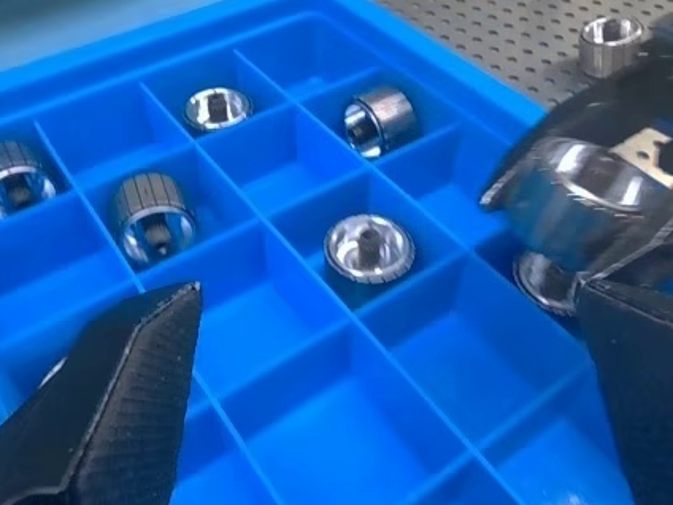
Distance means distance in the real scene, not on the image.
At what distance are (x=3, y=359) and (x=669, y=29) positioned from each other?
0.227 m

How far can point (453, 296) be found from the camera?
0.236 m

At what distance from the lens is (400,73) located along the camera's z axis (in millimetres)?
292

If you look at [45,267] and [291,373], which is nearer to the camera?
[291,373]

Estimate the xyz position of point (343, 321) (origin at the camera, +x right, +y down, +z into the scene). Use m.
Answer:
(0.002, 0.023, 0.205)

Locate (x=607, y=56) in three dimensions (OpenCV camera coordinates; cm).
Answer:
(15.6, -11.3, 35.9)

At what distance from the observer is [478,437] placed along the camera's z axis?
0.210 metres

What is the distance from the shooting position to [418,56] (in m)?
0.282

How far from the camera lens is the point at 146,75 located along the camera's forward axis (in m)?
0.287

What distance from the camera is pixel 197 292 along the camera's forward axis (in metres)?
0.103

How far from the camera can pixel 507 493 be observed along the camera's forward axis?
16.7 centimetres

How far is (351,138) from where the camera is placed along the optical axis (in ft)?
0.981

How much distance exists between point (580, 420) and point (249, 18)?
0.234m

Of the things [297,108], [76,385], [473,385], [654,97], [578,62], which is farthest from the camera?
[578,62]

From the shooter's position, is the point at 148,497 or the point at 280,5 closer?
the point at 148,497

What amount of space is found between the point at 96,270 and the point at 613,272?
0.636ft

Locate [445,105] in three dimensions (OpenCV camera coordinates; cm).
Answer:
(4.8, -6.5, 27.7)

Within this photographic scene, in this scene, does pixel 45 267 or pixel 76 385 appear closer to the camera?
pixel 76 385

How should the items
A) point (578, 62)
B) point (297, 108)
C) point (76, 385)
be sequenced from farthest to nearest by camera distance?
point (578, 62) → point (297, 108) → point (76, 385)

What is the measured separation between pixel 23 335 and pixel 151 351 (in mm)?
143

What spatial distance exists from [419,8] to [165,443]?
405 millimetres

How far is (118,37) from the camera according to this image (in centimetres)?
28.0

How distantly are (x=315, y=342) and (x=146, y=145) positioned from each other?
0.151 metres
